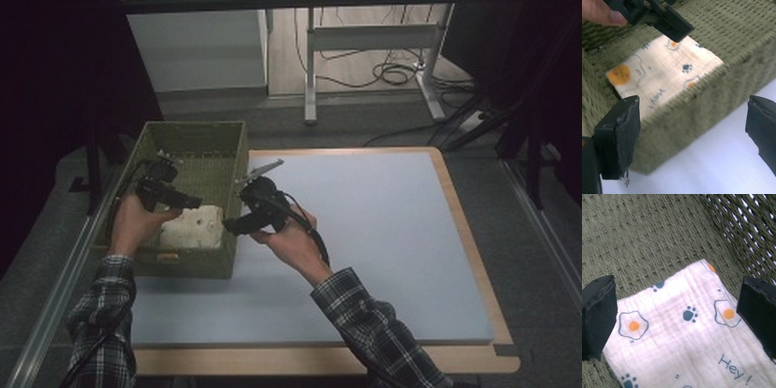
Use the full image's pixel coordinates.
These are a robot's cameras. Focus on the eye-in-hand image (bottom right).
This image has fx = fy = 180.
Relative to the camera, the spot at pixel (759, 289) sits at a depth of 84 mm.
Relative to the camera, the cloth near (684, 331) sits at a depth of 171 mm.
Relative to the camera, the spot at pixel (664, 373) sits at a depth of 160 mm.
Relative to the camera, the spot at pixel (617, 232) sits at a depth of 210 mm.
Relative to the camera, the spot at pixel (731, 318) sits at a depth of 173 mm.
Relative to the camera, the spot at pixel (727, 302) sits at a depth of 173 mm.
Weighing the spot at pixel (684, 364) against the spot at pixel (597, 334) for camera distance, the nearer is the spot at pixel (597, 334).
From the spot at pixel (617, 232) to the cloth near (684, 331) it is 143 mm.
